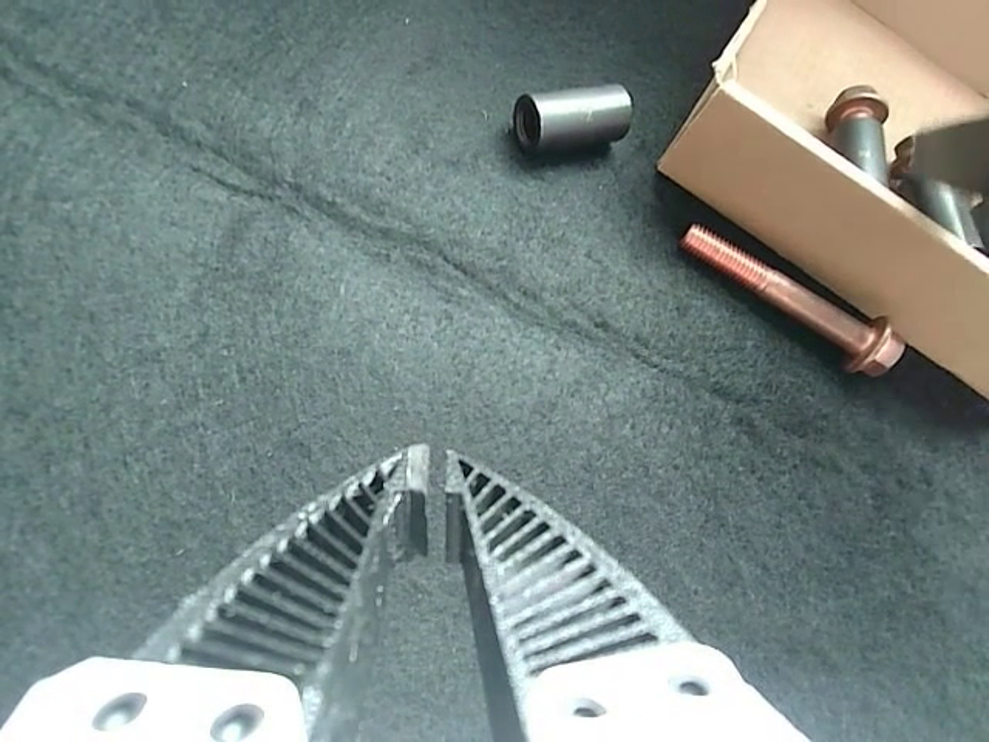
- Calculate the distance from the loose dark sleeve located at (572,118) to the bare copper bolt located at (788,299). Measure in mm.
= 89
- i wonder if the loose dark sleeve is wider than 50 millimetres
Answer yes or no.
= no
- Compute the real length of the loose dark sleeve. Measure in mm.
= 38
- How far away does the loose dark sleeve sit from the point where this was shot (mm)?
= 215
